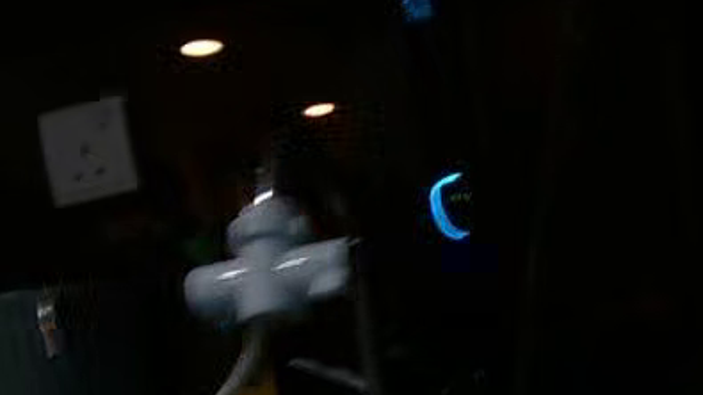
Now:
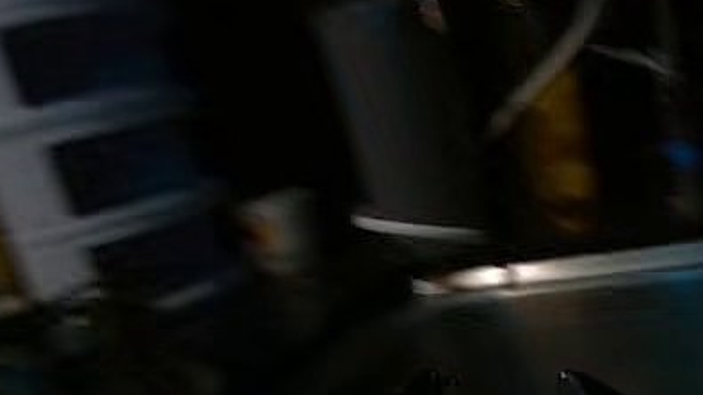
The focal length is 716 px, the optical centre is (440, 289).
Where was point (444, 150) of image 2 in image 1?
out of view
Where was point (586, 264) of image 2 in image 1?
out of view
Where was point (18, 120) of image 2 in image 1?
out of view
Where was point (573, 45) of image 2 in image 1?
[244, 373]
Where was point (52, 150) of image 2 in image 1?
out of view
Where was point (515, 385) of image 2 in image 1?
out of view
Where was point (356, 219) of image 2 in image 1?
out of view
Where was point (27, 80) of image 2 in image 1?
out of view
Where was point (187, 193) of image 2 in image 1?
out of view
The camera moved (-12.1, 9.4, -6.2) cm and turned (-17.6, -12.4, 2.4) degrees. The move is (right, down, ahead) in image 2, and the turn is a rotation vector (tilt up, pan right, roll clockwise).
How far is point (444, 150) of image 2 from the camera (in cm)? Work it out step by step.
Same point in image 1: out of view, so can't triangulate
Depth ≈ 61.5 cm
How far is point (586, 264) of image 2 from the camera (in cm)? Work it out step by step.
Same point in image 1: out of view, so can't triangulate
Depth ≈ 57.8 cm
